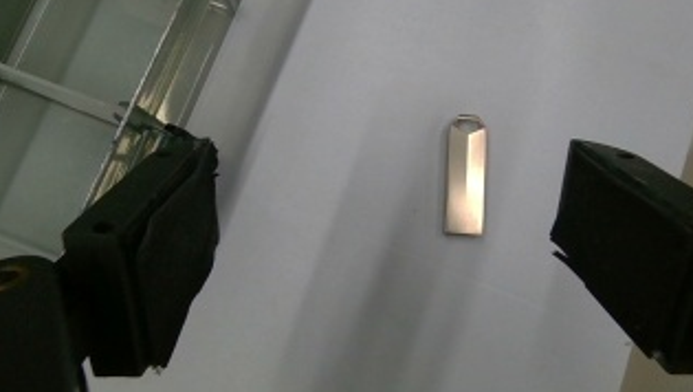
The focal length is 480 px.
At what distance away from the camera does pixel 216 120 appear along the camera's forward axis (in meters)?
0.157

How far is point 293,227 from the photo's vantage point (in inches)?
6.06

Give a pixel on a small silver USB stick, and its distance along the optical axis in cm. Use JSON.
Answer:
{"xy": [465, 175], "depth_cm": 15.2}

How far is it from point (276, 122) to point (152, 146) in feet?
0.143

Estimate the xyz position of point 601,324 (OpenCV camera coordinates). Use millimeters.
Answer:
(82, 41, 152)

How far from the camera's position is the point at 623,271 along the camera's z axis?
83 mm

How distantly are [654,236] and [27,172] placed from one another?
17.2 centimetres

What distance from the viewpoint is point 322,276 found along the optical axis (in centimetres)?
15.3

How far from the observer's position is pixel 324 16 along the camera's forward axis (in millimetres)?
160

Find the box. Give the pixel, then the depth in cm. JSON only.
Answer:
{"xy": [27, 49], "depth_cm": 15.8}

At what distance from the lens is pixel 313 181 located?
6.12 inches

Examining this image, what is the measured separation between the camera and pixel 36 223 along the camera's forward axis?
153 millimetres

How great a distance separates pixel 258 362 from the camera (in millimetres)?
150

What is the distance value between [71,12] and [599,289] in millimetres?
176

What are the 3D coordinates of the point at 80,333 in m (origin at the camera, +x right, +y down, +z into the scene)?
(-0.038, 0.020, 0.070)

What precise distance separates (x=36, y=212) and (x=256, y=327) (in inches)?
3.10
